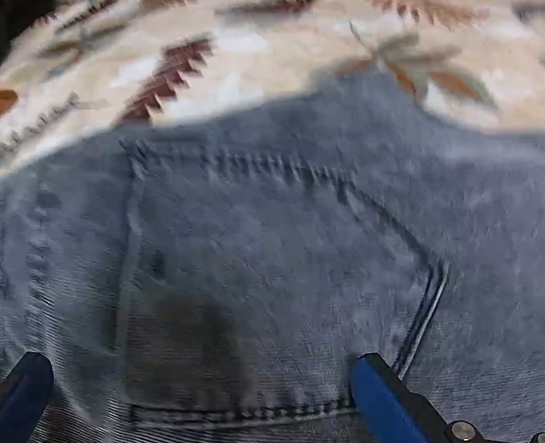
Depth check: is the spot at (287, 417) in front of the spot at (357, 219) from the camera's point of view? Yes
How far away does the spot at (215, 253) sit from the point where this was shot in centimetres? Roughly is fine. 13
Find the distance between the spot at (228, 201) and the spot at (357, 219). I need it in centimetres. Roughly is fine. 6
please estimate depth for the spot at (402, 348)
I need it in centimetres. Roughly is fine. 12
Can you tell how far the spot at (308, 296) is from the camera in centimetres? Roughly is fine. 13
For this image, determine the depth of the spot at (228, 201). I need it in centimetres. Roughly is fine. 14
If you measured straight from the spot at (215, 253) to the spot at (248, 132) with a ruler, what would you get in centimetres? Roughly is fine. 6
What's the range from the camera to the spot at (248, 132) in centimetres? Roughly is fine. 16
